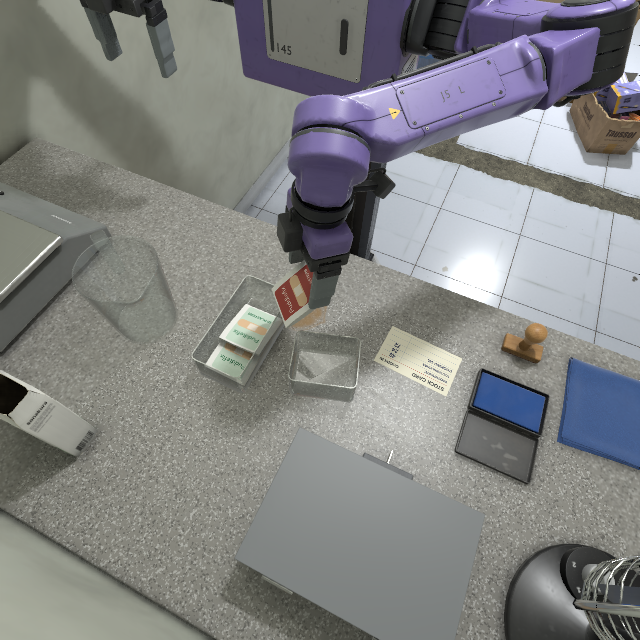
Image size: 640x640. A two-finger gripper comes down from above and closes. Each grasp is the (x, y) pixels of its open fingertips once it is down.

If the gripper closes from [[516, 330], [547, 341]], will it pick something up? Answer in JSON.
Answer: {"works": true}

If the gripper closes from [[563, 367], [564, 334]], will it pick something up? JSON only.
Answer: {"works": false, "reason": "misses"}

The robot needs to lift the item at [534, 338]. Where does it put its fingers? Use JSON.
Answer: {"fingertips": [[518, 326], [545, 351]]}

